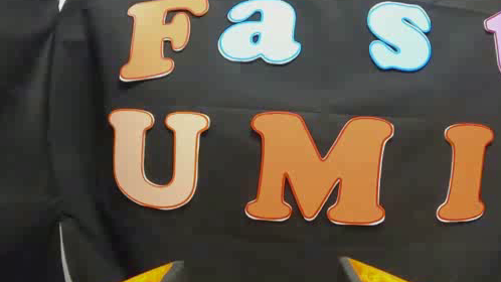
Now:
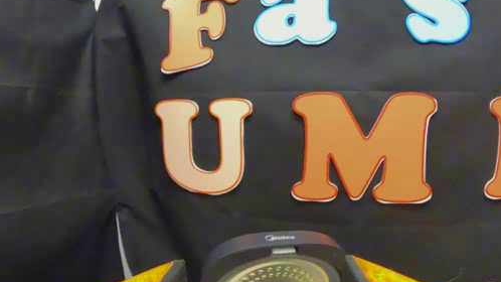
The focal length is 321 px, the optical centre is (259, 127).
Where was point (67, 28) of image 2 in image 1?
[28, 25]
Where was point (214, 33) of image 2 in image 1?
[177, 45]
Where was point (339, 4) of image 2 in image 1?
[305, 26]
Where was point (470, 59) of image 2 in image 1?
[428, 88]
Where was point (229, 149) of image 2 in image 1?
[183, 163]
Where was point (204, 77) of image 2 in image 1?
[163, 88]
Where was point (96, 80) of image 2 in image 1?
[50, 82]
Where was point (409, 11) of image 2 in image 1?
[373, 38]
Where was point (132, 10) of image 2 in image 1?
[96, 14]
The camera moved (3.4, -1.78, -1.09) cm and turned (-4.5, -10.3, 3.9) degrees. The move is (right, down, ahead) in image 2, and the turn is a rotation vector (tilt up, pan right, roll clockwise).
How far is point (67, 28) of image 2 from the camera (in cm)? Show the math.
Match in image 1: (28, 25)
Lens distortion: too large to triangulate
Depth by eye: about 95.5 cm
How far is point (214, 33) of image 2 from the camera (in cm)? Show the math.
Match in image 1: (177, 45)
Lens distortion: too large to triangulate
Depth by eye: about 92.0 cm
